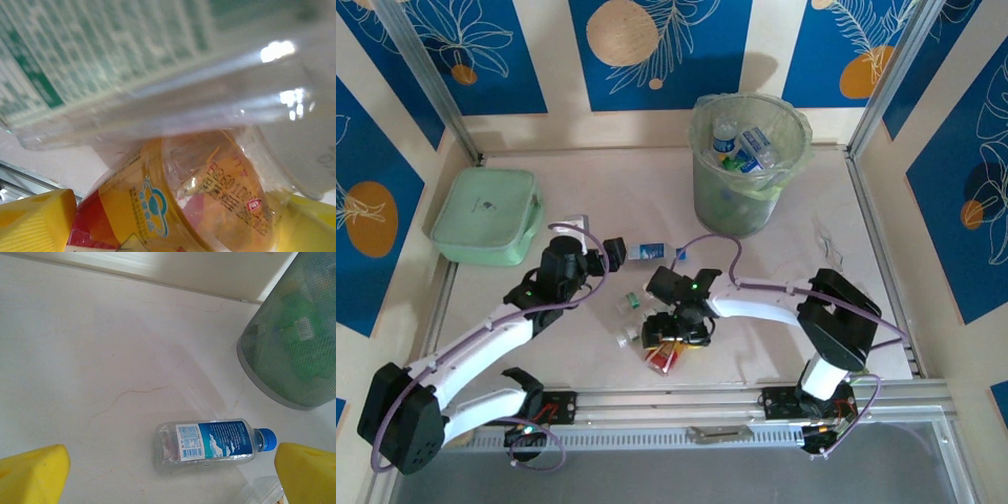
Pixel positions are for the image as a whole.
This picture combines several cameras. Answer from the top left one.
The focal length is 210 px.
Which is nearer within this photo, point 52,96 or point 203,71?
point 203,71

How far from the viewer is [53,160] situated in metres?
0.161

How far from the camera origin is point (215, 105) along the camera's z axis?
0.092 m

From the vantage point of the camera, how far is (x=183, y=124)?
0.103 m

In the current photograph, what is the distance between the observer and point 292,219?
0.074 metres

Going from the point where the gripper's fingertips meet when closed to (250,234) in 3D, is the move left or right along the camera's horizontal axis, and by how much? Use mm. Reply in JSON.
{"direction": "right", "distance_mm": 30}

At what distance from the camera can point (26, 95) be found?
13.0cm

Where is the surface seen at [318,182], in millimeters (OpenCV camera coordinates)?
(68, 26, 92)

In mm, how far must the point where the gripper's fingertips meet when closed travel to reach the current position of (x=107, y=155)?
58

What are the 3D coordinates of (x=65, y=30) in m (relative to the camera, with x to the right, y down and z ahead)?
(-0.047, -0.045, 0.095)

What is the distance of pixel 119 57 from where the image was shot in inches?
3.74

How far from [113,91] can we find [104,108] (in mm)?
13

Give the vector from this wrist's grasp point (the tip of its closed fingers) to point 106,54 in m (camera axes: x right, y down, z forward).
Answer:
(-0.029, -0.067, 0.002)

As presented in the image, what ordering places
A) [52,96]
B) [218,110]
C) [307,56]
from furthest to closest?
[52,96], [218,110], [307,56]

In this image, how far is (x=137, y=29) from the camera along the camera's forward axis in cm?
8.5

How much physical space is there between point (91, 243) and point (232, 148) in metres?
0.069

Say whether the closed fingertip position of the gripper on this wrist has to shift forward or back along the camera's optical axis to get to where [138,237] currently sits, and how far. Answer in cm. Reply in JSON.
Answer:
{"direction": "back", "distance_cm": 2.0}

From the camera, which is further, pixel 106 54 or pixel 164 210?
pixel 106 54

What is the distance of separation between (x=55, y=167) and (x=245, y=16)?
16.7 cm

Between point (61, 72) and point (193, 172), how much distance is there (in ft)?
0.285

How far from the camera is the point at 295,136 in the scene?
3.36 inches

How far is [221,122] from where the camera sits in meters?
0.095

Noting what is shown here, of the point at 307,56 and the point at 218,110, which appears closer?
the point at 307,56

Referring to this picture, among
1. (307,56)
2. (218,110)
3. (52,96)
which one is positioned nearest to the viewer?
(307,56)

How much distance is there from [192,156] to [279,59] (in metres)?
0.048

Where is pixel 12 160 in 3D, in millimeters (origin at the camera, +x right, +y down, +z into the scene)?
(-142, 32, 187)
